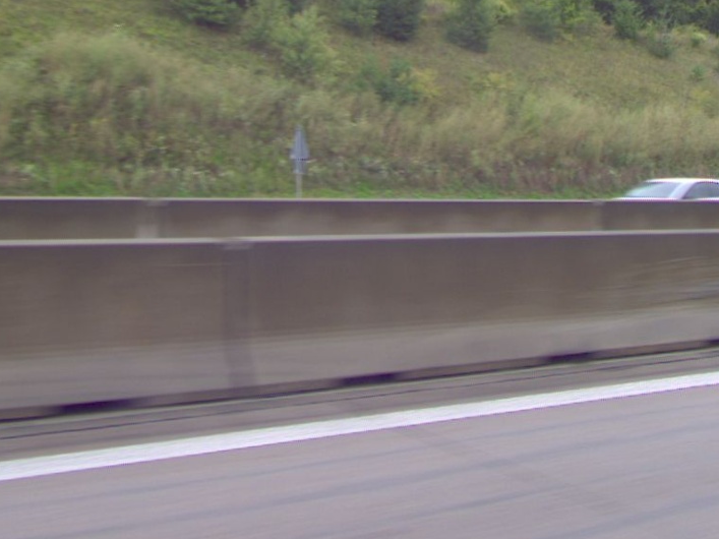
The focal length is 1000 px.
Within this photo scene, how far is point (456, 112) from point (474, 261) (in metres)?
32.1

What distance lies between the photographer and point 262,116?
3518 centimetres

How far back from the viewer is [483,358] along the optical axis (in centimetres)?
796

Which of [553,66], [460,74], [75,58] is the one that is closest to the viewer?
[75,58]

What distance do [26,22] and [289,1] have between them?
12194 mm

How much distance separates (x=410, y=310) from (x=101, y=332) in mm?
2435

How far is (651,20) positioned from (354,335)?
56.6 m

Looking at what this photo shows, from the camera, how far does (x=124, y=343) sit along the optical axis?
255 inches

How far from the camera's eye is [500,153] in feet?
129

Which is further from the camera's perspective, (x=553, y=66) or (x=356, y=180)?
(x=553, y=66)

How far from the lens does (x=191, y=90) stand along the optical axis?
110ft

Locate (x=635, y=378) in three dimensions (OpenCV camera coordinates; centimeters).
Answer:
(206, 77, 775)

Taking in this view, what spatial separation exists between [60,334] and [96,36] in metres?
28.4

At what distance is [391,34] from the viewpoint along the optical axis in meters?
46.3

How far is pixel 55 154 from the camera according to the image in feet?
96.9

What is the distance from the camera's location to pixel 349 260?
290 inches

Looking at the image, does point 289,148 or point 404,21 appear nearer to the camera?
point 289,148

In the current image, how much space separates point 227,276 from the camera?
6.84 metres

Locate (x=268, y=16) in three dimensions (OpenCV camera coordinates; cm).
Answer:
(-367, -973, 3931)

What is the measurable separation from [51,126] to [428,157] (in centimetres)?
1427

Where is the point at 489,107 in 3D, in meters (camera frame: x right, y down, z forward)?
(5.25, -6.34, 40.50)

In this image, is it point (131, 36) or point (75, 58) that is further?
point (131, 36)

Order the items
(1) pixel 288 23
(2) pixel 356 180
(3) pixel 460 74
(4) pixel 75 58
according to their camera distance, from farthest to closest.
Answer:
(3) pixel 460 74
(1) pixel 288 23
(2) pixel 356 180
(4) pixel 75 58
